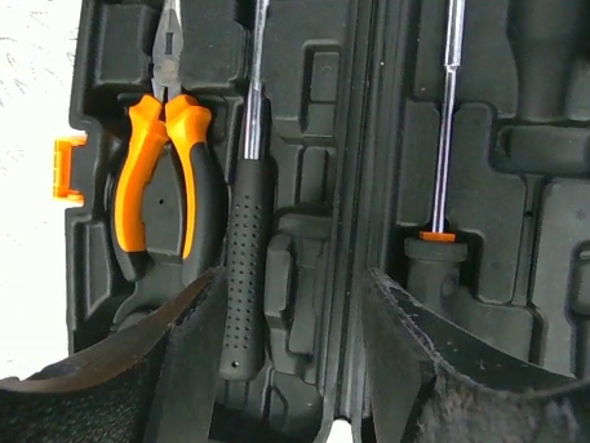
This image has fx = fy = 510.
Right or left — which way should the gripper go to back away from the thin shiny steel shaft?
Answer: Left.
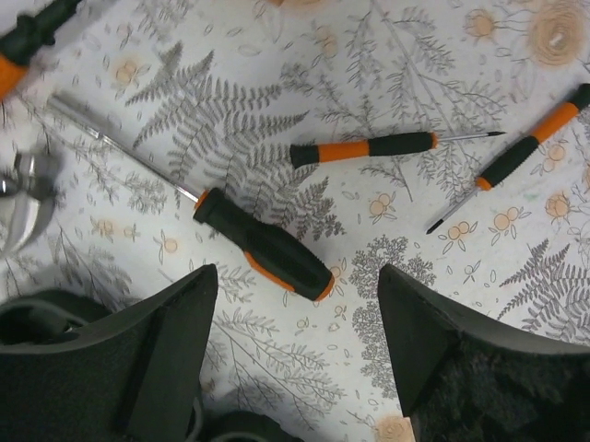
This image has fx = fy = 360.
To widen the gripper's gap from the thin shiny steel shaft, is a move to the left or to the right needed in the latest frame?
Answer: Right.
